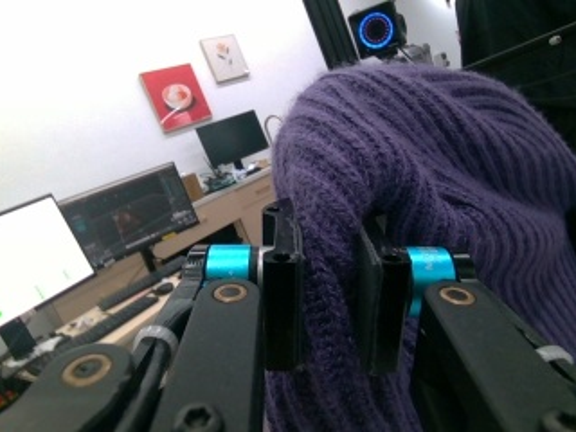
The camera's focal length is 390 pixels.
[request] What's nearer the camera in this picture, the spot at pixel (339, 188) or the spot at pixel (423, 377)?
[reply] The spot at pixel (423, 377).
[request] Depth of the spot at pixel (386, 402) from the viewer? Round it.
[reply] Around 9 cm.
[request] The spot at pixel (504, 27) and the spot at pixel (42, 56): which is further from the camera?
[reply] The spot at pixel (42, 56).
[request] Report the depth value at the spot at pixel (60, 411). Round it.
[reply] Around 5 cm.
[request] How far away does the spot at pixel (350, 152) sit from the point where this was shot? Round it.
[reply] Around 10 cm.
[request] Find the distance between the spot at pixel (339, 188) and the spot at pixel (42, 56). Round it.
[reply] Around 330 cm.
